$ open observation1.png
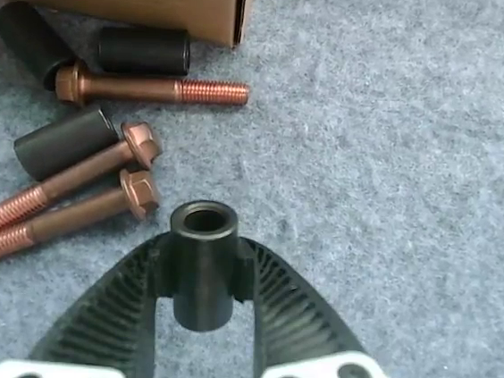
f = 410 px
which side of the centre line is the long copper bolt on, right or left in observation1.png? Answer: left
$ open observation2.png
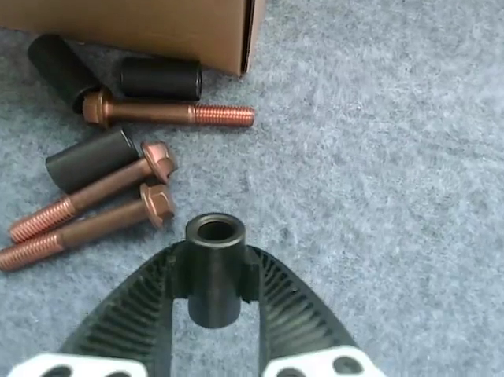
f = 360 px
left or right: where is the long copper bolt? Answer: left
